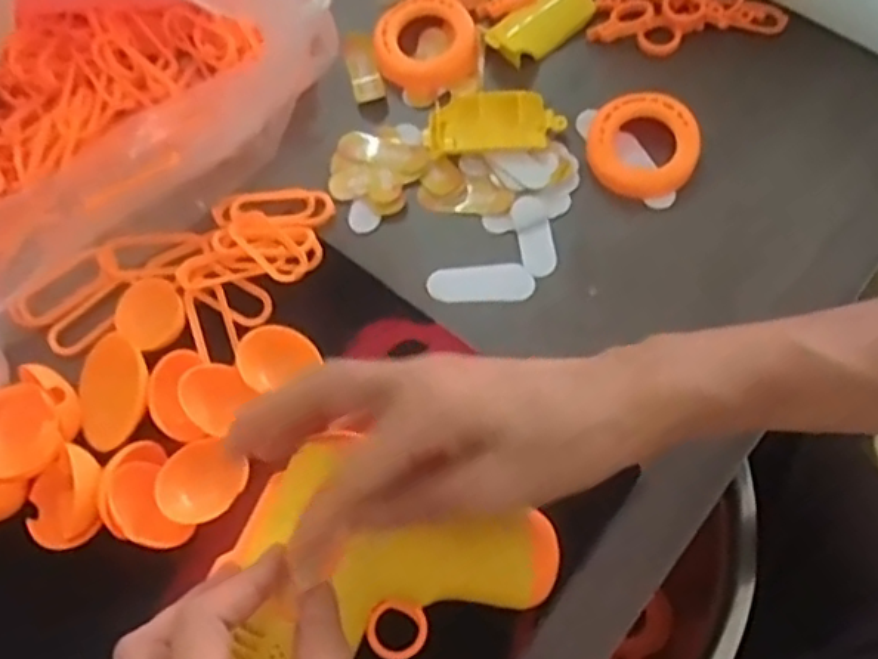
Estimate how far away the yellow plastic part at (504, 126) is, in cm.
44.3
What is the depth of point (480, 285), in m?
0.42
